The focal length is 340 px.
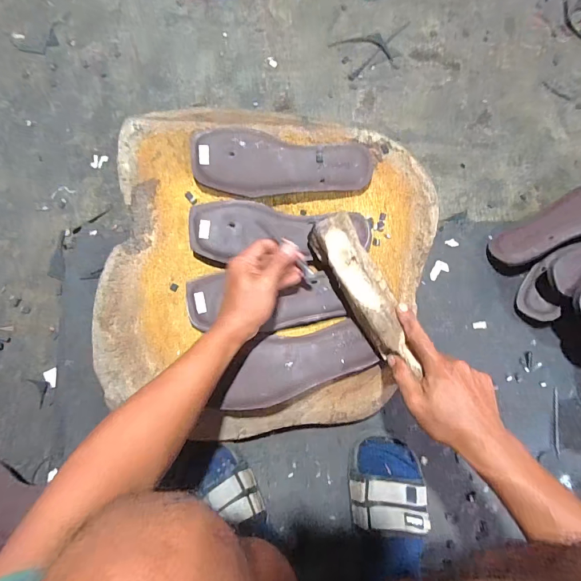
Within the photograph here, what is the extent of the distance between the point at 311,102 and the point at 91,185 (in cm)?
40.3

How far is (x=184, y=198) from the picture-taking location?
49.0 cm

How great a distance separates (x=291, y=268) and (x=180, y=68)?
0.44m

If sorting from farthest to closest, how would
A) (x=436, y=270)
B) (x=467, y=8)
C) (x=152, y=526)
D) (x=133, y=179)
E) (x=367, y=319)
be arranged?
(x=467, y=8) → (x=436, y=270) → (x=133, y=179) → (x=367, y=319) → (x=152, y=526)

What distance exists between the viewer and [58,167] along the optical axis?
0.57 m

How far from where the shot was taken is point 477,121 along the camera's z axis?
0.61 metres

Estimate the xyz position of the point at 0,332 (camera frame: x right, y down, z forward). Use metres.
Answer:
(-0.445, 0.064, 0.524)

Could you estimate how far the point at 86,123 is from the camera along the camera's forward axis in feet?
1.91

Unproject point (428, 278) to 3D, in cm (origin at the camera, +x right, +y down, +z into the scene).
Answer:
(22.7, -1.9, 56.1)

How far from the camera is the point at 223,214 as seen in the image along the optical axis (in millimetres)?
472

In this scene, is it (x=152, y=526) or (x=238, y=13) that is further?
(x=238, y=13)

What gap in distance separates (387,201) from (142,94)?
1.508 feet

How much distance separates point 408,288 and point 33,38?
76.1 centimetres

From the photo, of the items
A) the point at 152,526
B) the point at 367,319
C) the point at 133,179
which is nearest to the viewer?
the point at 152,526

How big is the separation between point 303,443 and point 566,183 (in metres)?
0.62

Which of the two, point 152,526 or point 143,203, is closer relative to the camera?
point 152,526

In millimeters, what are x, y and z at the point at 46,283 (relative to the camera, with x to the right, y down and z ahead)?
(-383, -11, 535)

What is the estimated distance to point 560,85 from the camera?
2.039 feet

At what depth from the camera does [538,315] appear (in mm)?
537

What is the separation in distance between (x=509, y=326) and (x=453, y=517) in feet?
1.02

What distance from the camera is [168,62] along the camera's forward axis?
60.1cm

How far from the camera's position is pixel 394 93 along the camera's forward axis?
1.998 ft

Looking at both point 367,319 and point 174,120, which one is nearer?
point 367,319
